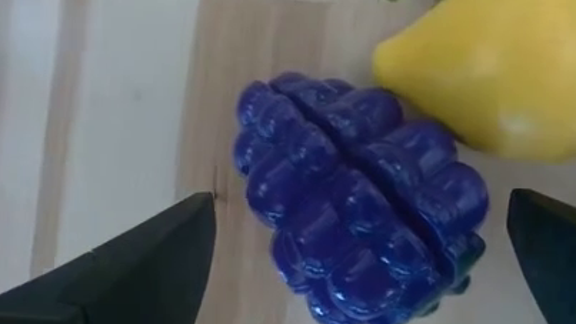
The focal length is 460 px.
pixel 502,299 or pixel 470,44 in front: Pixel 470,44
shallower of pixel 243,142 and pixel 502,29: Pixel 502,29
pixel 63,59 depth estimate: 143 mm
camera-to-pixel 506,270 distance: 124 mm
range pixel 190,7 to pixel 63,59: 43 mm
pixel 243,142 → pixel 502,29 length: 59 mm
